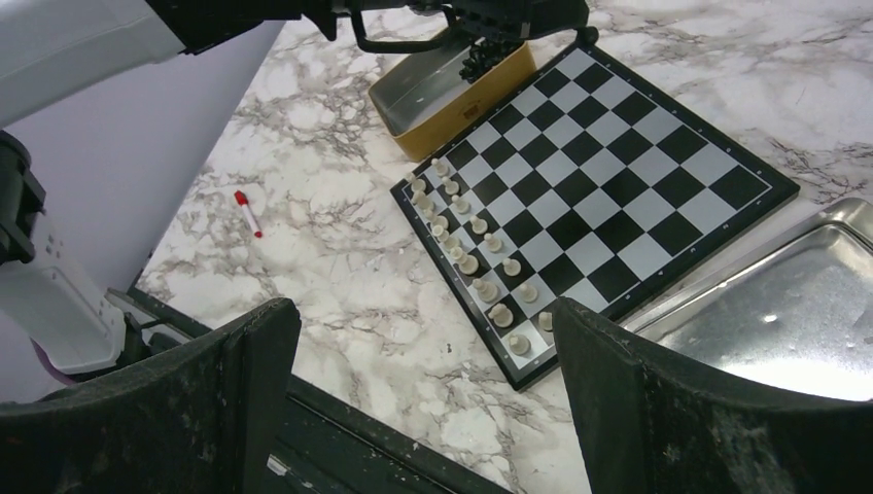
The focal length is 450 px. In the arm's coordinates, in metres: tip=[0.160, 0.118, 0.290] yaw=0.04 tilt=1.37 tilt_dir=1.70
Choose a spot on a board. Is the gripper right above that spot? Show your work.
Board: at (614, 189)
Going straight down, the gripper lands at: (577, 408)
Offset right in the image ≈ 0.065 m
Offset up in the image ≈ 0.188 m
Image right, in the arm's axes = (cos(yaw), sin(yaw)) = (cos(0.04), sin(0.04)) = (0.999, 0.040)
Image up, in the arm's axes = (-sin(yaw), cos(yaw)) = (-0.040, 0.999)
Move = offset right × image right + offset up × image up = 0.065 × (0.999, 0.040) + 0.188 × (-0.040, 0.999) = (0.057, 0.190) m
Target = tip + move = (0.160, 0.118) + (0.057, 0.190) = (0.217, 0.308) m
Length of the move = √(0.057² + 0.190²) = 0.198 m
Lined up (within 0.02 m)? 0.198 ≥ 0.02, so no
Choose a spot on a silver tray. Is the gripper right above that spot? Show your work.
Silver tray: at (771, 319)
Going straight down, the gripper lands at: (577, 408)
Offset right in the image ≈ 0.153 m
Offset up in the image ≈ 0.053 m
Image right, in the arm's axes = (cos(yaw), sin(yaw)) = (cos(0.04), sin(0.04)) = (0.999, 0.040)
Image up, in the arm's axes = (-sin(yaw), cos(yaw)) = (-0.040, 0.999)
Move = offset right × image right + offset up × image up = 0.153 × (0.999, 0.040) + 0.053 × (-0.040, 0.999) = (0.151, 0.059) m
Target = tip + move = (0.160, 0.118) + (0.151, 0.059) = (0.311, 0.177) m
Length of the move = √(0.151² + 0.059²) = 0.162 m
Lined up (within 0.02 m)? 0.162 ≥ 0.02, so no
